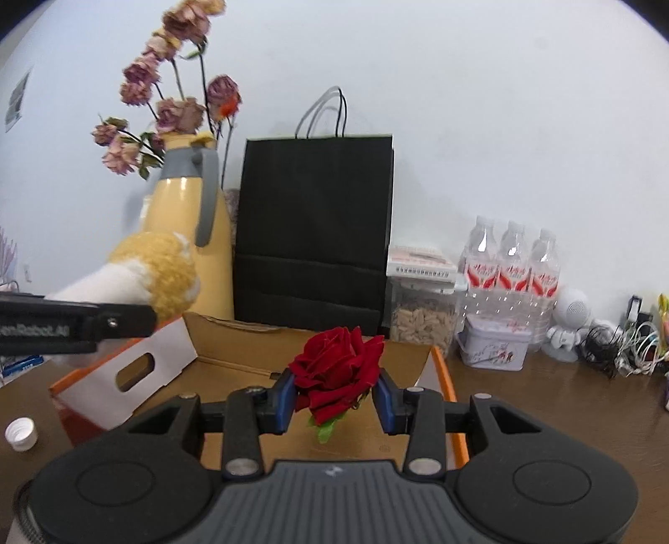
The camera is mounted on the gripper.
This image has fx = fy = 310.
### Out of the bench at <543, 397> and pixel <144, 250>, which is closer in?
pixel <144, 250>

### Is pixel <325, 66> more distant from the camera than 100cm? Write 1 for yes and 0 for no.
0

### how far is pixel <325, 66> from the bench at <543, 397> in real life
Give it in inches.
26.9in

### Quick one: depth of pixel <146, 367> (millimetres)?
301mm

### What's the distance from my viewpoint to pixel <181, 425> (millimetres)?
70mm

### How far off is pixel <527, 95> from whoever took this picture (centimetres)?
40.6cm

